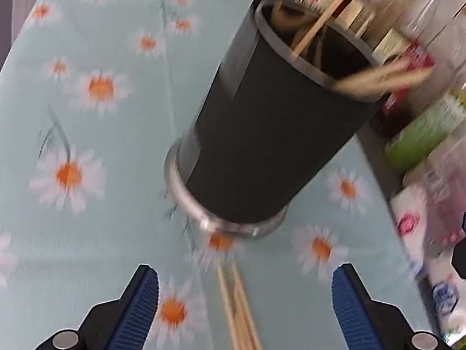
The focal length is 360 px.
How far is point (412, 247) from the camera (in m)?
0.369
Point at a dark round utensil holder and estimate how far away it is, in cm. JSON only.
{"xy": [273, 120], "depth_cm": 20.5}
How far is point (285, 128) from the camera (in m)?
0.207
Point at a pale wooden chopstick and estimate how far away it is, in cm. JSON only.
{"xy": [238, 279], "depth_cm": 27.4}
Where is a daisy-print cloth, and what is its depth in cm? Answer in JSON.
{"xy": [65, 204], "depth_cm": 24.5}
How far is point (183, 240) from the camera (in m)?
0.273
